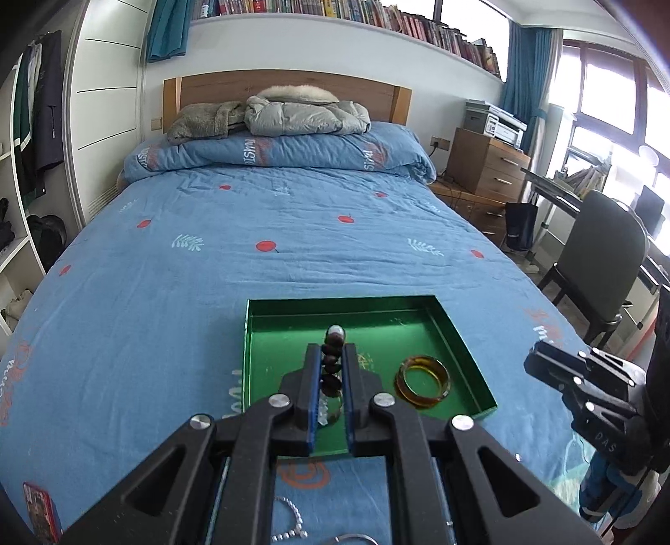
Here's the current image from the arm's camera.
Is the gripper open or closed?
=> Nearly closed
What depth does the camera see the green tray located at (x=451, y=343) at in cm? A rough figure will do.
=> 36 centimetres
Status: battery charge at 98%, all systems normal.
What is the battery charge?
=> 98%
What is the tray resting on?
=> A bed with blue bedding
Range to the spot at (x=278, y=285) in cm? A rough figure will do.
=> 43 centimetres
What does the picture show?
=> A black robot gripper holds dark beads over a green tray with a brown bangle in it, on a bed with blue patterned bedding in a bedroom.
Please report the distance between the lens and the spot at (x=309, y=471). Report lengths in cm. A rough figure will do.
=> 21 centimetres
